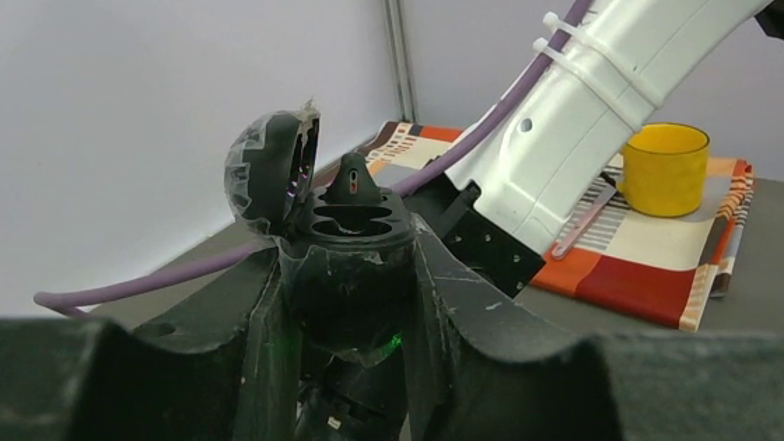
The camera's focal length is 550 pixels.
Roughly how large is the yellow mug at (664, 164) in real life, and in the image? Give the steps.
Real size ≈ 11.6 cm
Edges: (660, 216), (668, 123)
Apparent size = √((668 - 660)² + (216 - 123)²) = 93 px
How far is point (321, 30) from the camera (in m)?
0.932
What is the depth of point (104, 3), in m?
0.664
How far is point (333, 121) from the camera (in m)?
0.988
